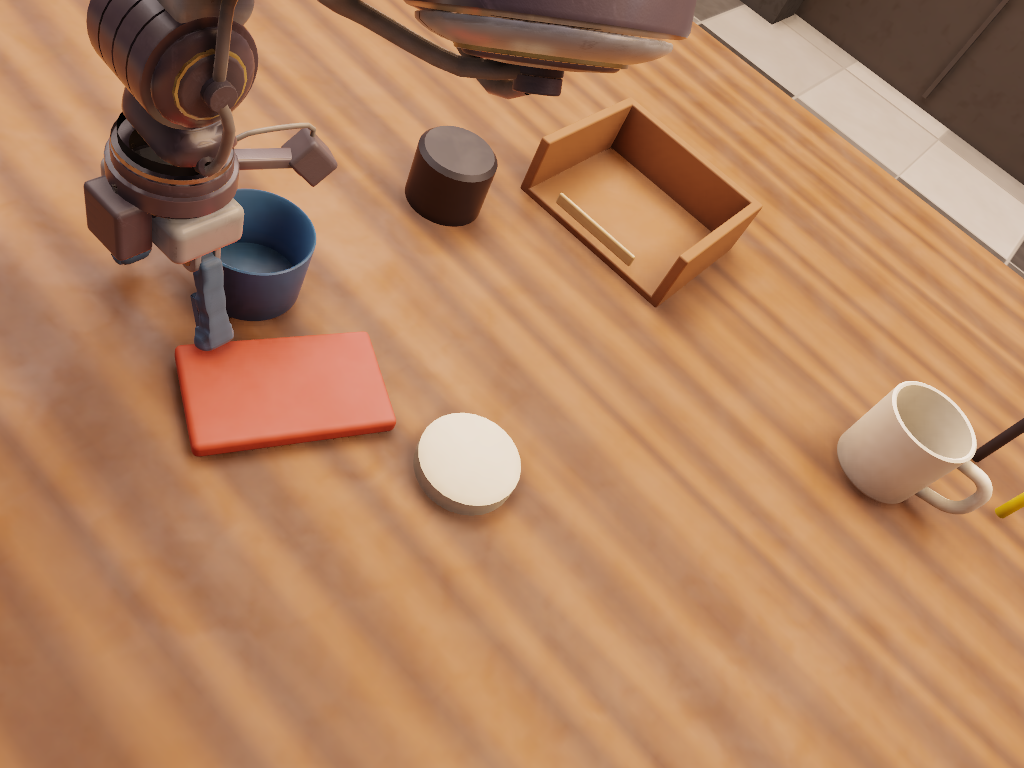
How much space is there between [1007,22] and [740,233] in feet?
10.63

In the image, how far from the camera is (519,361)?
0.63 meters

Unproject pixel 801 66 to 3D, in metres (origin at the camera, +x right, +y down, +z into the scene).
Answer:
(1.203, -1.319, 3.386)

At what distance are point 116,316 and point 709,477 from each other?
17.23 inches

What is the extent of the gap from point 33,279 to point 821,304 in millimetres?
677

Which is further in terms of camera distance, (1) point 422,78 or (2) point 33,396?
(1) point 422,78

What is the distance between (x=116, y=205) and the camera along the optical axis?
1.427ft

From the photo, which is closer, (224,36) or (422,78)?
(224,36)

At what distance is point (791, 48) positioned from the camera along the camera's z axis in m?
3.46

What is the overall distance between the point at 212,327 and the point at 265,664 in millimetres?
207

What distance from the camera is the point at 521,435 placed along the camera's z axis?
0.59 meters

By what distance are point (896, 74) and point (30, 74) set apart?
372.0cm

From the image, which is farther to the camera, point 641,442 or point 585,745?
point 641,442

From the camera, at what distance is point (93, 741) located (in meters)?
0.40

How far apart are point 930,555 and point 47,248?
0.70 meters

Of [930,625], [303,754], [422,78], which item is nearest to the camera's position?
[303,754]

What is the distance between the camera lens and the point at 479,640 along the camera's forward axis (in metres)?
0.49

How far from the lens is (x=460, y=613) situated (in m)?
0.50

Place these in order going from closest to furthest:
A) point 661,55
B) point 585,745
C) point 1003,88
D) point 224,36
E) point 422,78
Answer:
point 661,55
point 224,36
point 585,745
point 422,78
point 1003,88

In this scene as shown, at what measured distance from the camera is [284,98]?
0.72 metres

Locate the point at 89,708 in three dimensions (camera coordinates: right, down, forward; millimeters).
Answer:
(-209, 161, 404)

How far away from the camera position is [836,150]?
100.5 centimetres

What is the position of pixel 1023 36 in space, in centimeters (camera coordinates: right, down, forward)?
(200.3, -136.1, 319.2)
